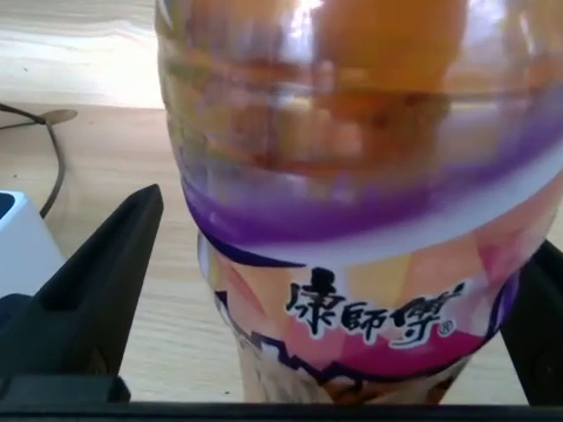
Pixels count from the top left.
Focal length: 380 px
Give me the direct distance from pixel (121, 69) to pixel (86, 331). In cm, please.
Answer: 47.3 cm
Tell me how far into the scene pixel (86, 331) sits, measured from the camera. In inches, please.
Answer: 2.9 in
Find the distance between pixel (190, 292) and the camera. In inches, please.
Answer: 9.6 in
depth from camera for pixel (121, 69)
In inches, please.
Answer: 18.7 in
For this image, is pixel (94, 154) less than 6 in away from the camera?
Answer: No
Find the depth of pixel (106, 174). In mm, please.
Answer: 368 mm
